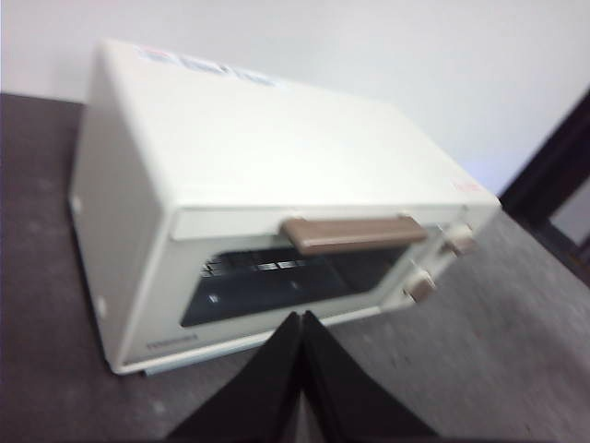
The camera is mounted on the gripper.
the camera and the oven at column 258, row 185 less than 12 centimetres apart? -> nope
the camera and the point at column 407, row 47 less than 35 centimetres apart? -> nope
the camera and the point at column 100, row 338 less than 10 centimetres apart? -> nope
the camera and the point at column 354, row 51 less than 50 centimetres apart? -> nope
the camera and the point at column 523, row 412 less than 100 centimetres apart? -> yep
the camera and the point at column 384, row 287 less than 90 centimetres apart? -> yep
